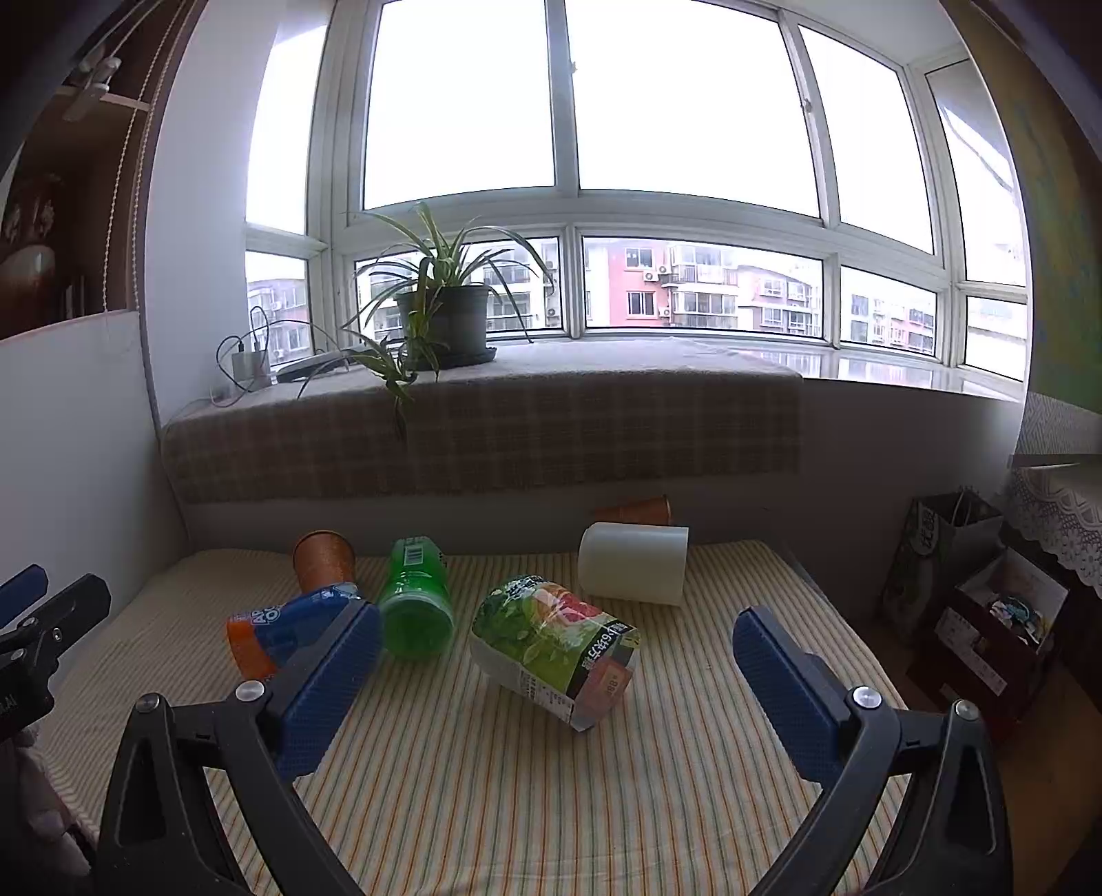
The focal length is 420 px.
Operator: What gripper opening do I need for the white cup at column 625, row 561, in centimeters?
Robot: 6.8 centimeters
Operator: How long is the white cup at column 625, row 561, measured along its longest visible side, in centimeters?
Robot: 9.6 centimeters
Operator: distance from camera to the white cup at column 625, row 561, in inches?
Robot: 14.3 inches
